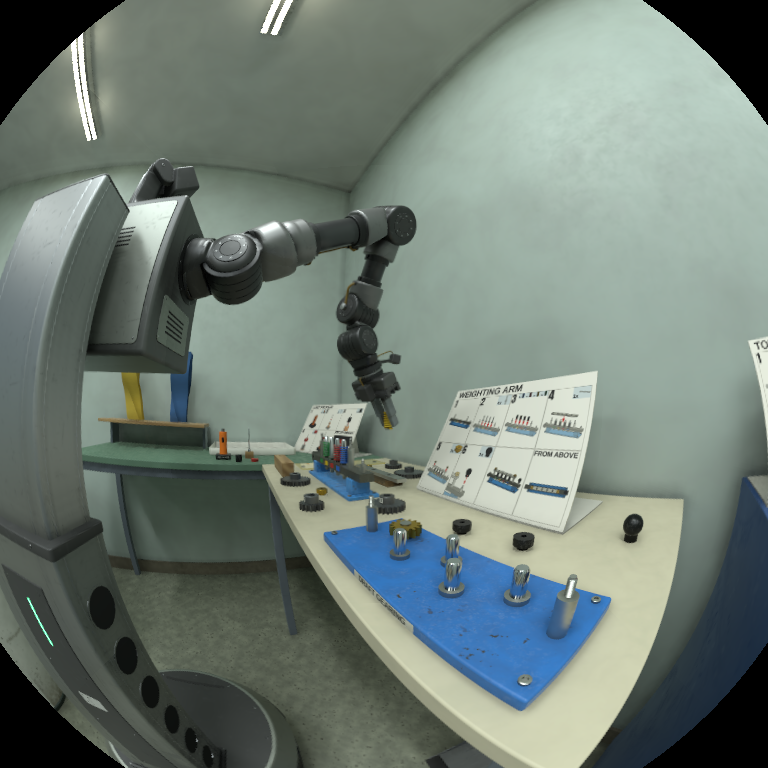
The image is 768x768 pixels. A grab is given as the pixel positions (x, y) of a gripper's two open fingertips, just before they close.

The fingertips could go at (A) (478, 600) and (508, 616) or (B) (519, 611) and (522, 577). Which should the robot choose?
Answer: B

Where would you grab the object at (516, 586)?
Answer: [[498, 592], [537, 594]]

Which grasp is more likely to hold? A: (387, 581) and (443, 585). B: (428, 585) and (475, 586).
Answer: B

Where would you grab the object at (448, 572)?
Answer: [[433, 585], [470, 586]]

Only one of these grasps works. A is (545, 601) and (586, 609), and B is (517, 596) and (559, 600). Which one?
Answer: A

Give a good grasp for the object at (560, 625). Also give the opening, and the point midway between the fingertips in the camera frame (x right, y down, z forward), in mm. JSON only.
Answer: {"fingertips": [[540, 605], [588, 611]], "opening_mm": 40, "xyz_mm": [132, 165, 126]}

